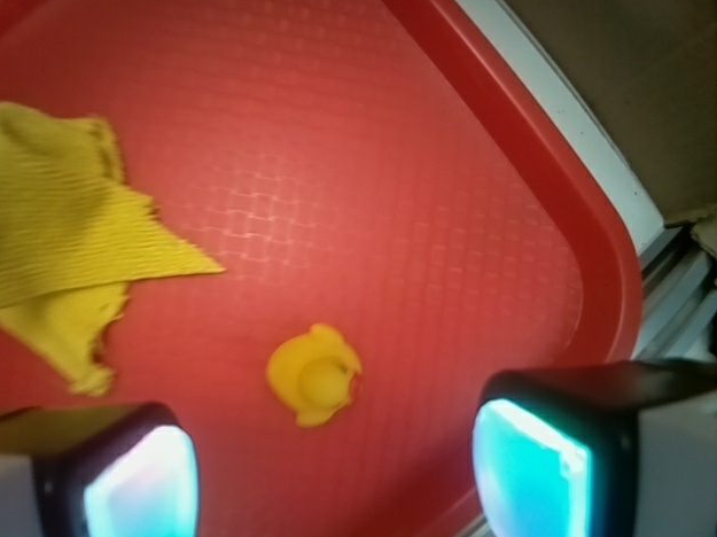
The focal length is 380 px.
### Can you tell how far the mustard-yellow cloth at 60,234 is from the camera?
Around 12.2 cm

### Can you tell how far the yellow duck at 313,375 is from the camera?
Around 12.3 cm

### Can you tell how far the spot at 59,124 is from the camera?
Around 12.2 cm

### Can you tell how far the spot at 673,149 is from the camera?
Around 17.0 cm

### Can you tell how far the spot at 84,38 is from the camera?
Around 14.4 cm

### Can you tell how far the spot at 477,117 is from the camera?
Around 17.0 cm

